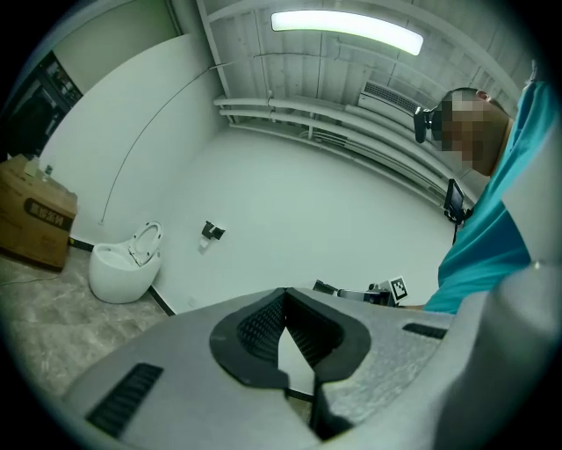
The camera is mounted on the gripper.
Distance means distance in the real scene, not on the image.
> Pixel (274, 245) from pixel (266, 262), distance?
0.16 meters
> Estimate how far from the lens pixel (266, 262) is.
1.11 meters
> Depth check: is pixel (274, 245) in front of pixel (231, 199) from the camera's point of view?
yes
